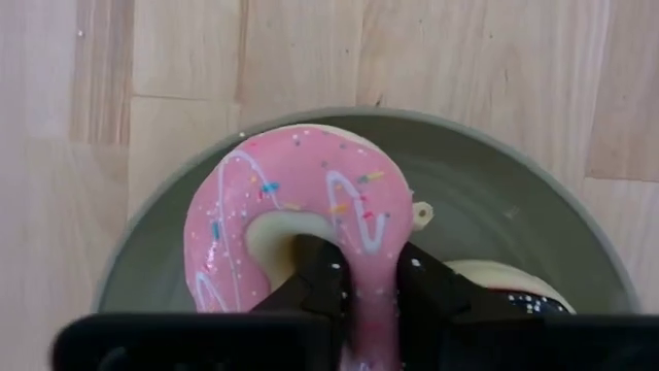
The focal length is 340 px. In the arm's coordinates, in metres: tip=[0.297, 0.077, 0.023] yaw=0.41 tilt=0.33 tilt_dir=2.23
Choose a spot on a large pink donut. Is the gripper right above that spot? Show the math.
Large pink donut: at (301, 169)
Going straight down, the gripper lands at: (363, 243)
Error right in the picture ~ -0.017 m
Error up in the picture ~ 0.024 m
Picture right, in the arm's axes = (cos(yaw), sin(yaw)) = (cos(0.41), sin(0.41)) = (0.917, 0.399)
Picture up, in the arm's axes = (-sin(yaw), cos(yaw)) = (-0.399, 0.917)
Move = error right * picture right + error up * picture up = -0.017 * (0.917, 0.399) + 0.024 * (-0.399, 0.917) = (-0.025, 0.015) m
Goal = tip + move = (0.297, 0.077) + (-0.025, 0.015) = (0.272, 0.092) m
Length of the move = sqrt((-0.025)**2 + 0.015**2) = 0.029 m
Lined up (within 0.02 m)? 0.029 >= 0.02, so no
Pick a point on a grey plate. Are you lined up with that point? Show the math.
Grey plate: at (511, 220)
Going straight down, the gripper lands at: (363, 243)
Error right in the picture ~ 0.058 m
Error up in the picture ~ 0.005 m
Picture right, in the arm's axes = (cos(yaw), sin(yaw)) = (cos(0.41), sin(0.41)) = (0.917, 0.399)
Picture up, in the arm's axes = (-sin(yaw), cos(yaw)) = (-0.399, 0.917)
Move = error right * picture right + error up * picture up = 0.058 * (0.917, 0.399) + 0.005 * (-0.399, 0.917) = (0.051, 0.028) m
Goal = tip + move = (0.297, 0.077) + (0.051, 0.028) = (0.348, 0.105) m
Length of the move = sqrt(0.051**2 + 0.028**2) = 0.058 m
Lined up (within 0.02 m)? 0.058 >= 0.02, so no
